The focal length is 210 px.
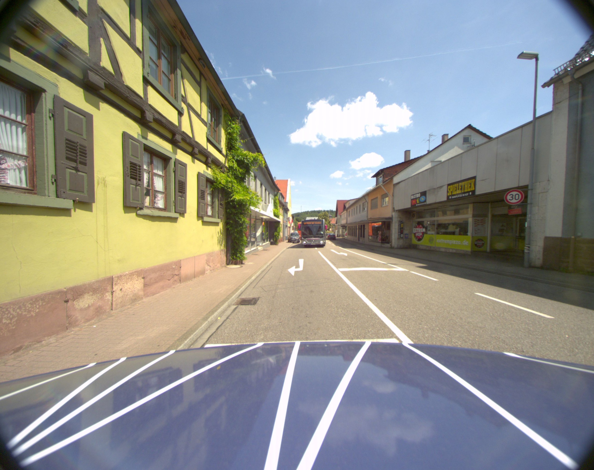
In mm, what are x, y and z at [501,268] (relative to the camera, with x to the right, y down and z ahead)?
(8763, 1326, 8973)

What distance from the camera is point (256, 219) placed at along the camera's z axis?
18389 mm

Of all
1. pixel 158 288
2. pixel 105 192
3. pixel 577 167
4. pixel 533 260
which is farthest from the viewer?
pixel 533 260

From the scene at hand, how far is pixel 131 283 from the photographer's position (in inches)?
162

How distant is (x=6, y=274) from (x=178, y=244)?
333cm

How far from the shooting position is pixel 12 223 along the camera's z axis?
245cm

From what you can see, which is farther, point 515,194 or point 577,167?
point 515,194

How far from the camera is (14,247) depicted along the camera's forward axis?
8.12 feet

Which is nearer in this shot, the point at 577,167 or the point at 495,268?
the point at 577,167

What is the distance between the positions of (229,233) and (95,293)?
18.6 ft

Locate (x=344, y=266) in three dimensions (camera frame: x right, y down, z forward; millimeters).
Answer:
(2233, 1393, 10062)

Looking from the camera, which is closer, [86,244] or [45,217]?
[45,217]

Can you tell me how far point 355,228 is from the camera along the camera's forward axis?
38585 mm

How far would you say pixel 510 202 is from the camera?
27.2 ft

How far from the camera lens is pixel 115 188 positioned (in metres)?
3.77

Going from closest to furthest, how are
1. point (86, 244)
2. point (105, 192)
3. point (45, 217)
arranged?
point (45, 217) → point (86, 244) → point (105, 192)

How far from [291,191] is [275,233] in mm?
26711

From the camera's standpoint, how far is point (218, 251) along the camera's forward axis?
8.41 meters

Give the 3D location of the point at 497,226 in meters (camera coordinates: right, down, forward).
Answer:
(14.77, -0.83, 15.49)

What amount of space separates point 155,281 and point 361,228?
3070cm

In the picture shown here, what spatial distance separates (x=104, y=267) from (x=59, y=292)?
0.70 meters

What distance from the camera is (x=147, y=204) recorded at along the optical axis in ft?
15.6

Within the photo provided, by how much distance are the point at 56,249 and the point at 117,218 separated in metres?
1.08
